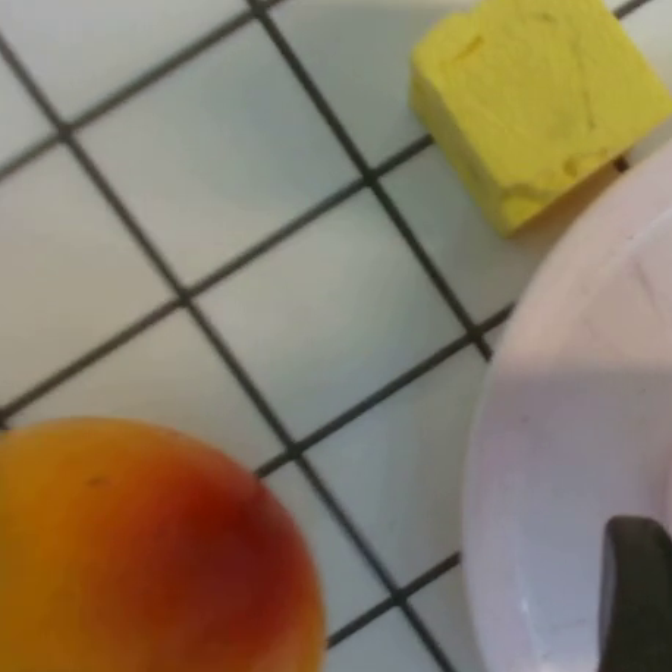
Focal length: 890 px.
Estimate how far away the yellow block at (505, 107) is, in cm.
20.7
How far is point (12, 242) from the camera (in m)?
0.223
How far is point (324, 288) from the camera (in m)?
0.231
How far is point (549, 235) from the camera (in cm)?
23.6
